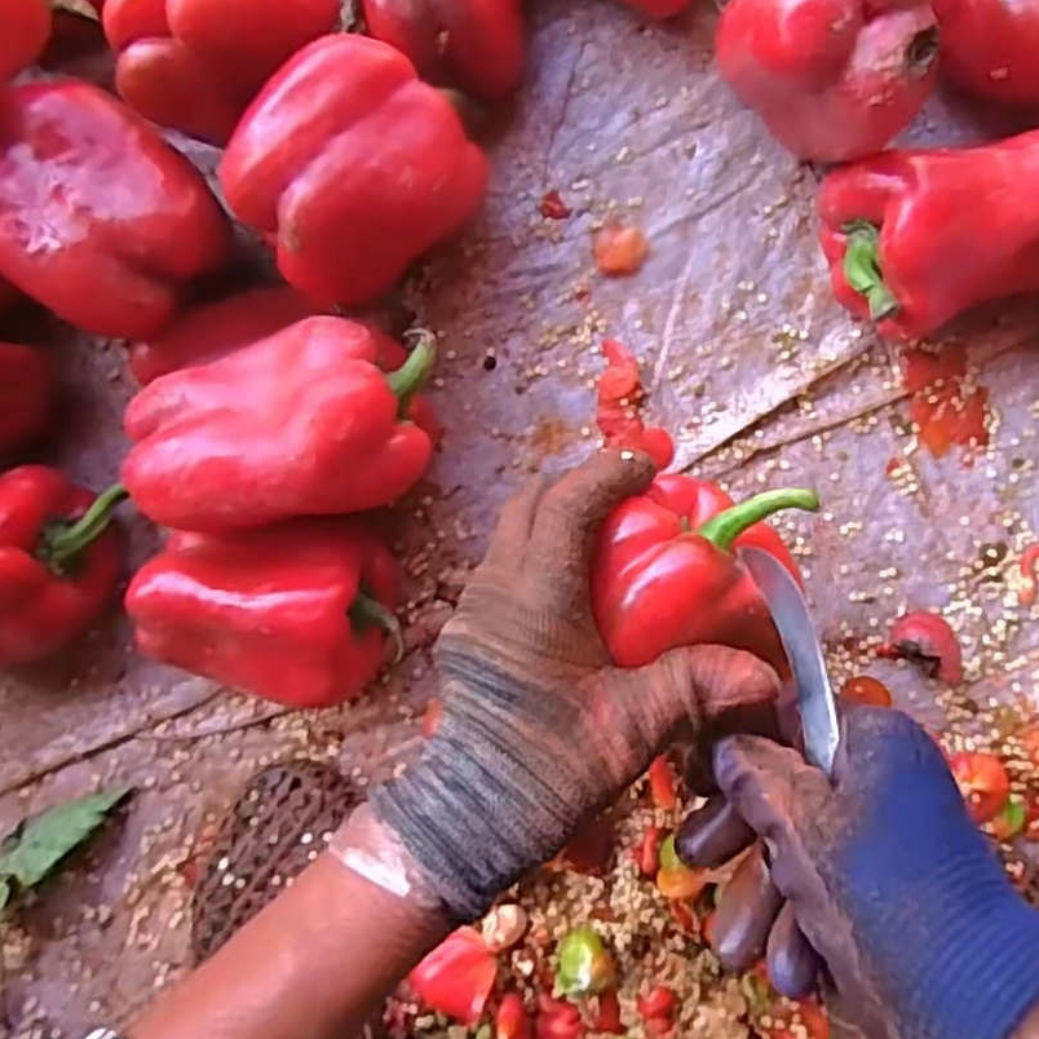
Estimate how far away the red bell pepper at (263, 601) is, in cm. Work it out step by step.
Opposite edges: (127, 614), (396, 614)
True size ≈ 12.7 cm
Size in the image = 396 - 127 = 269 px
Focal length ≈ 860 px
Distance = focal length × true size / size in the image = 860 × 12.7 / 269 = 40.6 cm
